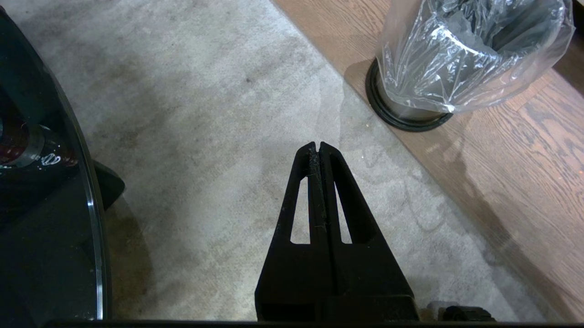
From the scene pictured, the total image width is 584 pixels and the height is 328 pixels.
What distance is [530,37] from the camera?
1.443 feet

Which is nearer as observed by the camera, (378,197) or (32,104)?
(32,104)

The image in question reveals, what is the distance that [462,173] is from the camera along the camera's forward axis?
0.693 m

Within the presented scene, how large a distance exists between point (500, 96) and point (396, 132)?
0.939 feet

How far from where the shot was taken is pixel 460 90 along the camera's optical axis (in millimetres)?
428

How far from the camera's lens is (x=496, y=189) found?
2.254 feet

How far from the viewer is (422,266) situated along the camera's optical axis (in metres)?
0.656

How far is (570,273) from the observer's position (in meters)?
0.657

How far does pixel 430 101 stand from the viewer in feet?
1.434

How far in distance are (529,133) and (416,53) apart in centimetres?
47.8

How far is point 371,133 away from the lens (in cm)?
71.2

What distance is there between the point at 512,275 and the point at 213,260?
66.4 cm

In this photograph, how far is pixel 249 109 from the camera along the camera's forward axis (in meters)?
0.727

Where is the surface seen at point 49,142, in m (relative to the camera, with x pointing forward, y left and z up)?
(0.277, 0.227, 0.026)

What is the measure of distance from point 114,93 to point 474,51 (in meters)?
0.771

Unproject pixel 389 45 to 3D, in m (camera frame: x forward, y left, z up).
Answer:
(0.490, -0.161, 0.207)

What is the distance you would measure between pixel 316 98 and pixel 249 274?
0.440 m

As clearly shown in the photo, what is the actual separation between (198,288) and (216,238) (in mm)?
112

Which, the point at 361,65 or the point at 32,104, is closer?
the point at 32,104

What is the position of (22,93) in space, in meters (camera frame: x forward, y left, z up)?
(0.263, 0.240, 0.069)

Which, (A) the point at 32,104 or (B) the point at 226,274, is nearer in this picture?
(A) the point at 32,104
